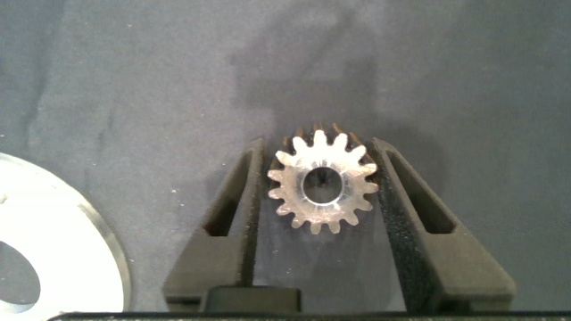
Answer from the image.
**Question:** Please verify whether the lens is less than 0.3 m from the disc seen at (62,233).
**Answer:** Yes

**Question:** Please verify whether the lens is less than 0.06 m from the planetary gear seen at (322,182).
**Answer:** No

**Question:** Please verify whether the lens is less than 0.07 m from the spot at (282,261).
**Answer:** No

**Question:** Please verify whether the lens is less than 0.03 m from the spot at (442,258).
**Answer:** No

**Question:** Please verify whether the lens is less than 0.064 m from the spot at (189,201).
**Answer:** No

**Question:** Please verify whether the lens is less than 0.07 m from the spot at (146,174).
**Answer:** No

